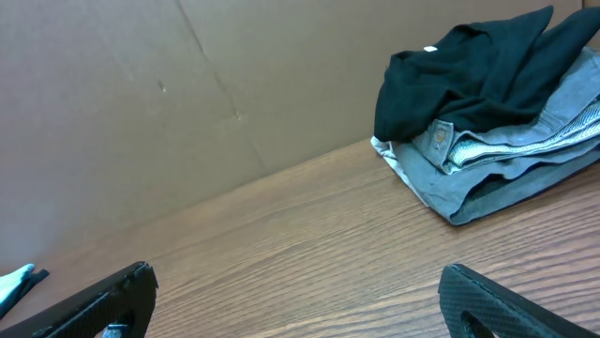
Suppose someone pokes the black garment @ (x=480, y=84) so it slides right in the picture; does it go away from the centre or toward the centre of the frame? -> away from the centre
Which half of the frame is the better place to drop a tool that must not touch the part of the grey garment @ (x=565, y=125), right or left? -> left
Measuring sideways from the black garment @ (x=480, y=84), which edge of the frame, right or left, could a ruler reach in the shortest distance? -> right
